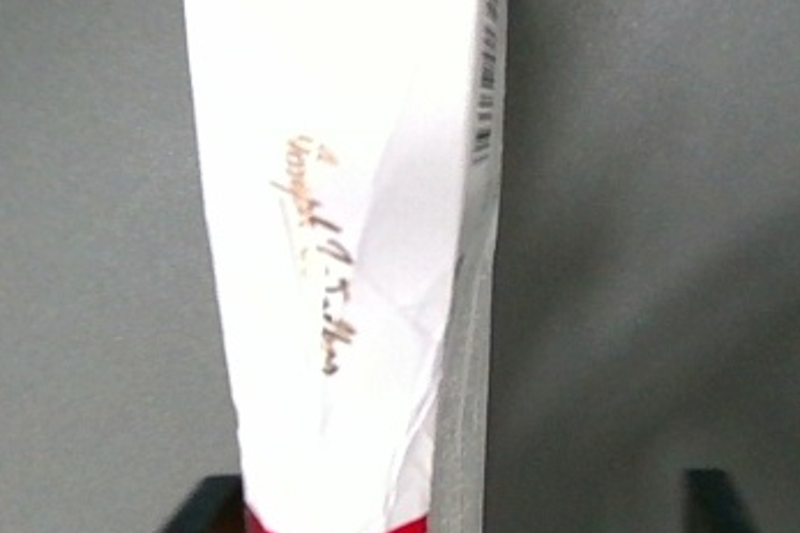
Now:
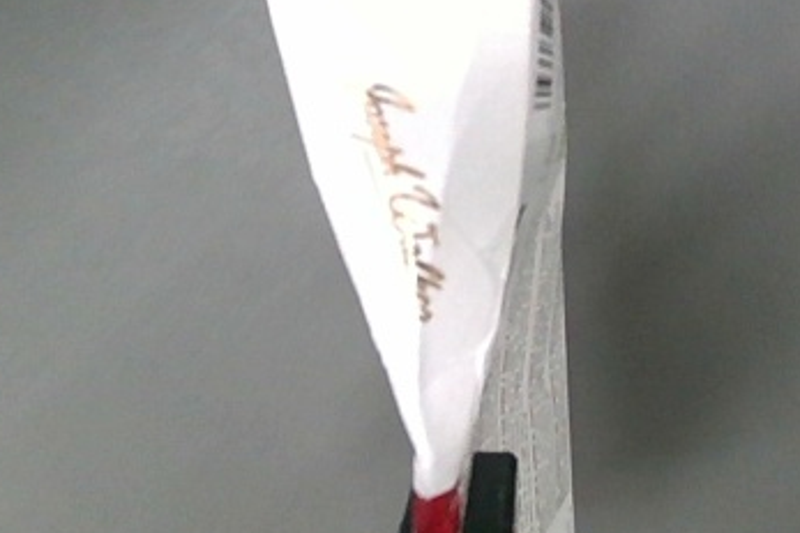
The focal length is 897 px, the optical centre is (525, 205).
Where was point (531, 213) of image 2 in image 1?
moved
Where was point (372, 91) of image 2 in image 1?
moved
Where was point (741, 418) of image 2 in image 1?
out of view
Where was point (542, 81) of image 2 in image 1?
moved
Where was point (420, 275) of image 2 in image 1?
moved
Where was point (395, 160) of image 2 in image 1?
moved
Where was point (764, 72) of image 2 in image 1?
out of view
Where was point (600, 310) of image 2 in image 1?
out of view
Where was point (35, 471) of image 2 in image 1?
out of view
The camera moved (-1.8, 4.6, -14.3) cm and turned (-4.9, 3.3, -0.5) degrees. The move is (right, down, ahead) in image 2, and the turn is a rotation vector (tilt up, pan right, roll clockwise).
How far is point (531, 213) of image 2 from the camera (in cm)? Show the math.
Match in image 1: it moved, so can't triangulate
Depth by eye ≈ 14.0 cm
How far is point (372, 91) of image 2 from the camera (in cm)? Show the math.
Match in image 1: it moved, so can't triangulate
Depth by eye ≈ 12.4 cm
